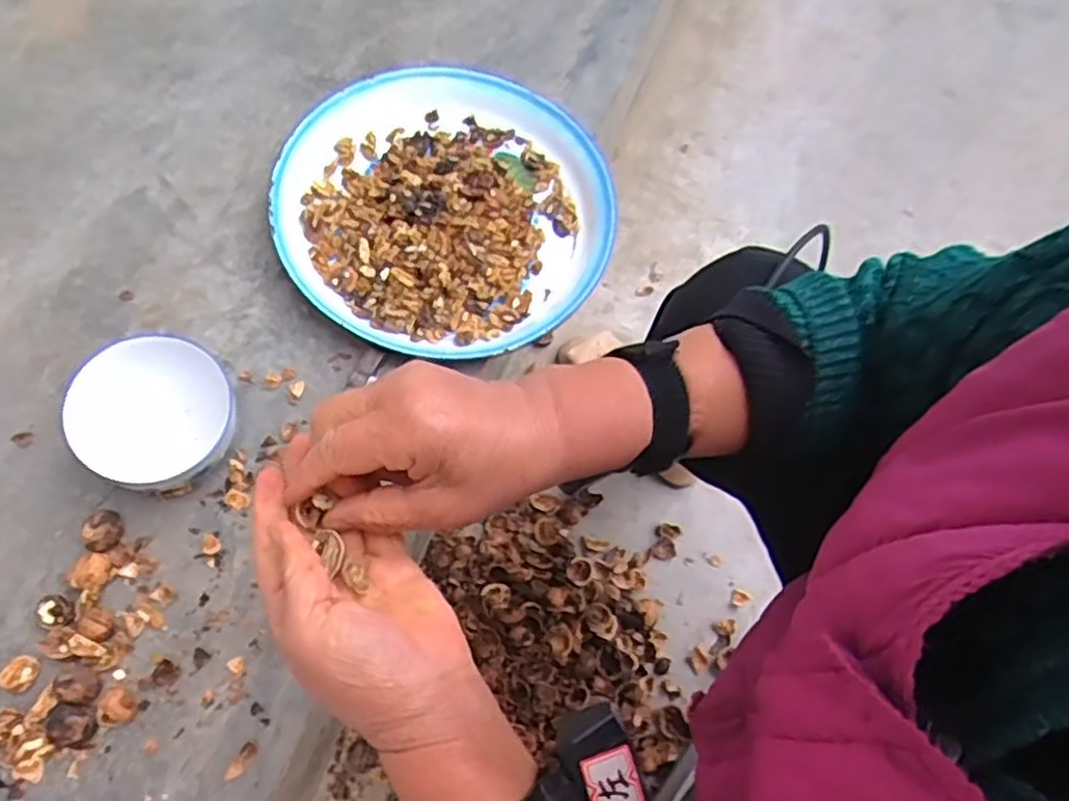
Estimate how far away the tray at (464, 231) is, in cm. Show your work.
Opposite edges: (267, 212), (618, 212)
Physical size ≈ 36.6 cm
Size in the image = 618 − 267 = 351 px
Focal length ≈ 710 px
Distance from the camera = focal length × physical size / size in the image = 710 × 36.6 / 351 = 74.0 cm
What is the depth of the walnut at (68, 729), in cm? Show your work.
Opposite edges: (44, 726), (99, 726)
Physical size ≈ 4.5 cm
Size in the image = 99 − 44 = 55 px
Distance from the camera = focal length × physical size / size in the image = 710 × 4.5 / 55 = 58.1 cm
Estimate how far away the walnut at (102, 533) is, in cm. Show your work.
Opposite edges: (102, 508), (102, 553)
Physical size ≈ 4.0 cm
Size in the image = 553 − 508 = 45 px
Distance from the camera = focal length × physical size / size in the image = 710 × 4.0 / 45 = 63.1 cm
